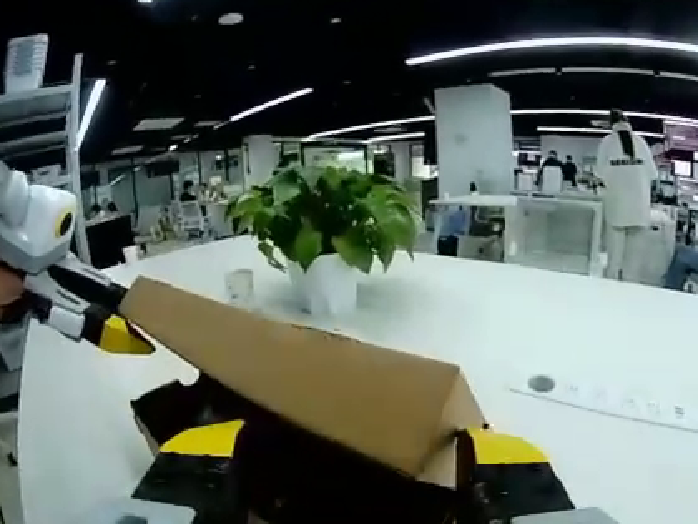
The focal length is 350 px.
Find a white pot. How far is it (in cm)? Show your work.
Position in the image: (324, 288)
Endpoints: (297, 293), (358, 278)
Span in pixels = √((358 − 297)² + (293 − 278)²) = 63 px
Actual span ≈ 13.1 cm
Depth = focal length × actual span / span in pixels = 350 × 13.1 / 63 = 72.8 cm
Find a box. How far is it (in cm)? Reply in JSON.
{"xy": [331, 403], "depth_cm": 11.6}
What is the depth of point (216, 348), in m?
0.165
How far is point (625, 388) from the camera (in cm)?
35.3
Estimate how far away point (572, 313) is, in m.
0.611
